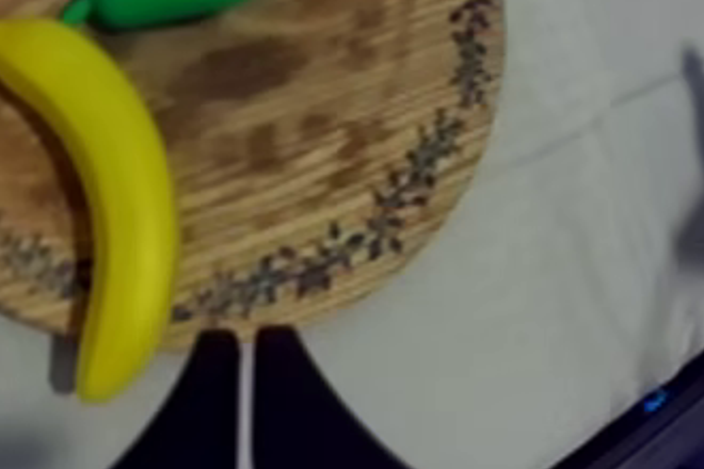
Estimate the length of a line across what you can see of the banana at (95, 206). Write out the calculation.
Actual size ≈ 13.8 cm
Endpoints: (18, 18), (155, 353)
Apparent size = √((155 − 18)² + (353 − 18)²) = 362 px
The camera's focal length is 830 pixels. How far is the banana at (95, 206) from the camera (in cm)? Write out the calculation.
Depth = focal length × actual size ÷ apparent size = 830 × 13.8 ÷ 362 = 31.6 cm
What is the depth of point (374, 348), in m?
0.369
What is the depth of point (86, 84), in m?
0.301
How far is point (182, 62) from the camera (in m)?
0.350
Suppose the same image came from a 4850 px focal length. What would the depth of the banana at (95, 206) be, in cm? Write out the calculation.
Depth = focal length × actual size ÷ apparent size = 4850 × 13.8 ÷ 362 = 184.9 cm
